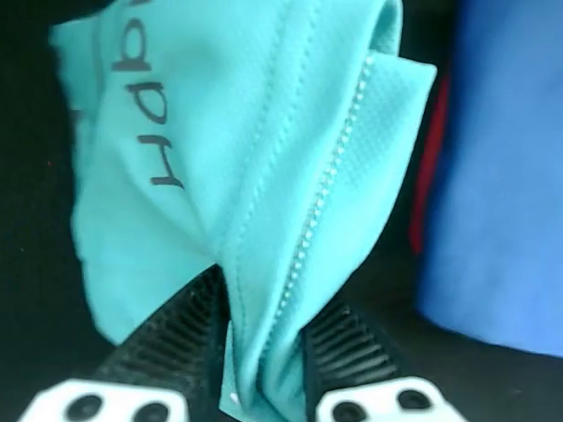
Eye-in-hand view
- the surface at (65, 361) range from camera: 24 cm
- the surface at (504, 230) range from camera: 17 cm
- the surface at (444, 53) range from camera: 20 cm
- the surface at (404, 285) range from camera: 22 cm
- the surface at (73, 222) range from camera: 22 cm
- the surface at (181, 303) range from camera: 11 cm
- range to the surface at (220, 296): 11 cm
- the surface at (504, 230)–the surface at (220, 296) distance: 12 cm
